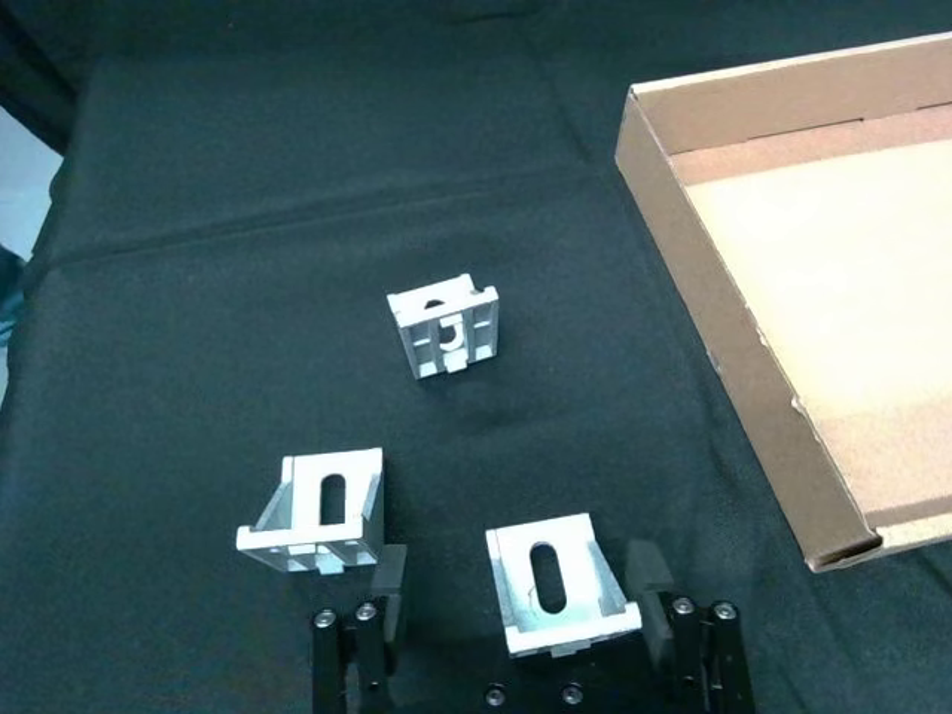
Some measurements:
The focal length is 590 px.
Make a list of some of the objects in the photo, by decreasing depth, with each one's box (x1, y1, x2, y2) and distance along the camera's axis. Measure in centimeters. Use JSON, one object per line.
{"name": "brown cardboard box", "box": [616, 33, 952, 571], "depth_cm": 26.7}
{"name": "silver metal bracket", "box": [388, 274, 498, 379], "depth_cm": 20.1}
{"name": "silver metal bracket", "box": [237, 448, 384, 576], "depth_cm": 20.1}
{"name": "silver metal bracket", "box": [486, 513, 641, 657], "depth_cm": 17.4}

